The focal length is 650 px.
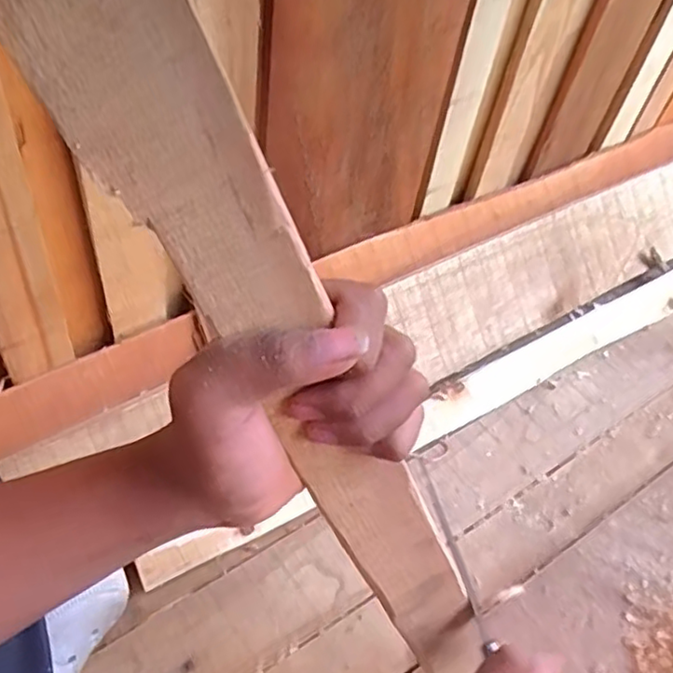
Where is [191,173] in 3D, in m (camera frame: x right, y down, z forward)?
(-0.045, -0.050, 0.199)

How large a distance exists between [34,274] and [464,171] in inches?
19.53

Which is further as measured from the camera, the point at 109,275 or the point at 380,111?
the point at 380,111

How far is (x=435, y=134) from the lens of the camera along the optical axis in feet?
2.274

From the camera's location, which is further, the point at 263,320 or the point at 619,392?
the point at 619,392

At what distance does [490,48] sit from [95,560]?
23.43 inches

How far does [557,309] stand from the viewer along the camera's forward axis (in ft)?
2.674

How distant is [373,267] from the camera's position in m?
0.721

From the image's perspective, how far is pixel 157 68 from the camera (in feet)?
0.582

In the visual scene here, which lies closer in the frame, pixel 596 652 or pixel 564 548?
pixel 596 652

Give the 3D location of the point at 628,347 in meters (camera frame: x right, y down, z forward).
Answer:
(0.342, 0.014, 0.816)

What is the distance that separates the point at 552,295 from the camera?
0.811 metres

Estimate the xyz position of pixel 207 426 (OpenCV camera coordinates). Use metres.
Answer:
(-0.046, 0.032, 0.229)

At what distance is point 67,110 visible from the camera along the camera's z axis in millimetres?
181

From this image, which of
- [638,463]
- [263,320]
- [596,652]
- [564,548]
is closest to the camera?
[263,320]

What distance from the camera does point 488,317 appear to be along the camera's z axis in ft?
2.515

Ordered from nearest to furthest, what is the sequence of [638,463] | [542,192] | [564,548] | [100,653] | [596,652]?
[100,653], [596,652], [564,548], [638,463], [542,192]

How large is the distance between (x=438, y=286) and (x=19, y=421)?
44.5 cm

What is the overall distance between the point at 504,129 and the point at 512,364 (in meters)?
0.265

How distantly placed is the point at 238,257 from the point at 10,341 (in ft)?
1.178

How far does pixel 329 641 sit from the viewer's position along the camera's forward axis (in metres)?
0.542

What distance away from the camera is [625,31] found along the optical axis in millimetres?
805

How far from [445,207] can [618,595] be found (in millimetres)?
444
